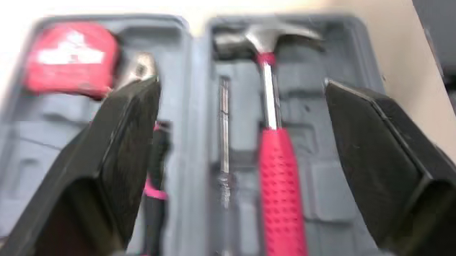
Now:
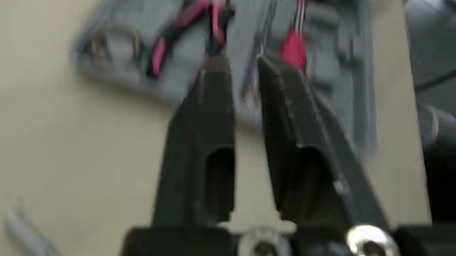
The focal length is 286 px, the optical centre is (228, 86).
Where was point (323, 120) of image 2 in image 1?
on the gripper
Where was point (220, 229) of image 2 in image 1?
on the gripper
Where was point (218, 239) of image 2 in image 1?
on the gripper
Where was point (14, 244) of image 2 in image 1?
out of view
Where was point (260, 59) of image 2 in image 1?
on the gripper
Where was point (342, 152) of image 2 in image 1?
on the gripper
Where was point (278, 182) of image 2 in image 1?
on the gripper
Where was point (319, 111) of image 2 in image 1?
on the gripper
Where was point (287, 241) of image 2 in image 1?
on the gripper
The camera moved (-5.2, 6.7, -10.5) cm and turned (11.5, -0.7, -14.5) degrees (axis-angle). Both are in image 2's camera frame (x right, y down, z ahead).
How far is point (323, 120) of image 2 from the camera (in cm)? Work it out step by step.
In image 1: it moves with the camera, so can't triangulate
Depth ≈ 6.5 cm
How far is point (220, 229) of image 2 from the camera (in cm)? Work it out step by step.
In image 1: it moves with the camera, so can't triangulate
Depth ≈ 5.7 cm
